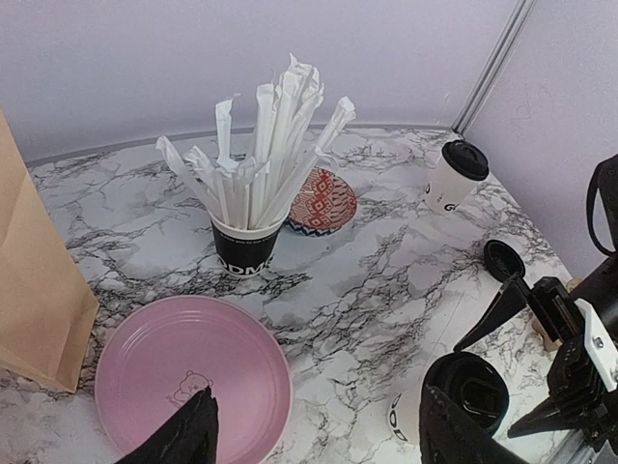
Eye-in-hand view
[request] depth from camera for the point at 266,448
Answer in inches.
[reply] 10.3 in
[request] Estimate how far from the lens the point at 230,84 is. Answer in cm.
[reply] 52.4 cm
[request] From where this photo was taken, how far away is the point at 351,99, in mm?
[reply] 654 mm
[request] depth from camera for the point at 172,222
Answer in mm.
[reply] 419 mm
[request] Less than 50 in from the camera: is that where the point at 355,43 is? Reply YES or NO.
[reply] YES
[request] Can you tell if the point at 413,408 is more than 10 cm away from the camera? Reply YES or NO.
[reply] YES
